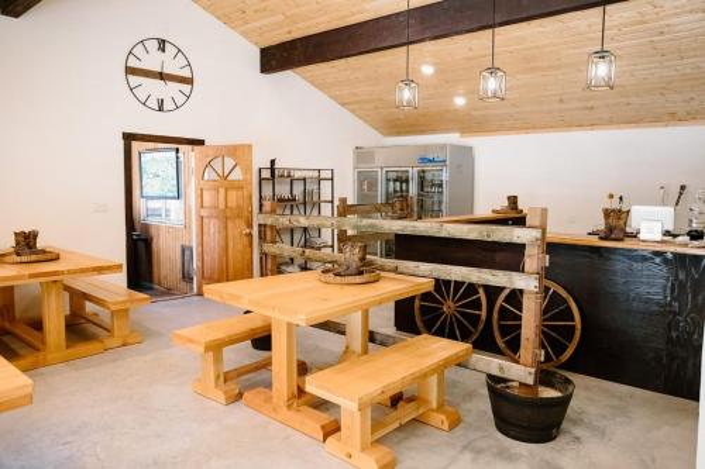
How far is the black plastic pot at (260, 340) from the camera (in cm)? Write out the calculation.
Edges: (252, 312), (261, 351)
Real span ~ 33.7 cm
Span in pixels = sqrt((261 - 252)**2 + (351 - 312)**2) = 40 px
Focal length ~ 520 px
Distance = focal length * real span / span in pixels = 520 * 33.7 / 40 = 438.1 cm
